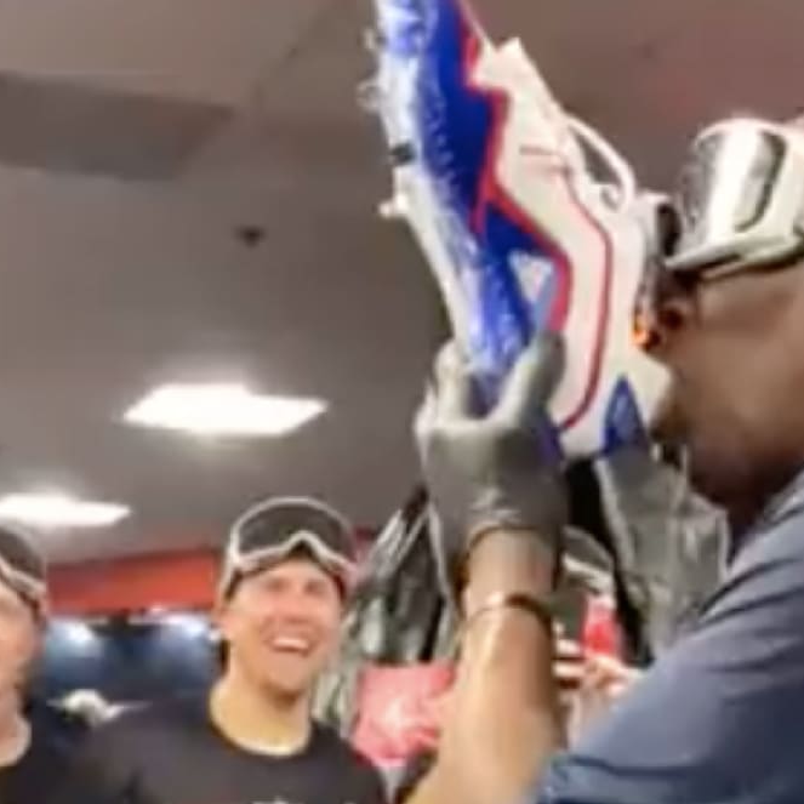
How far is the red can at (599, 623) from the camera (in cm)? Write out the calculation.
Edges: (602, 595), (603, 655)
Physical size: about 4.6 cm
Apparent size = sqrt((603 - 602)^2 + (655 - 595)^2) = 60 px
Focal length: about 2790 px
Distance = focal length * physical size / apparent size = 2790 * 4.6 / 60 = 213.9 cm
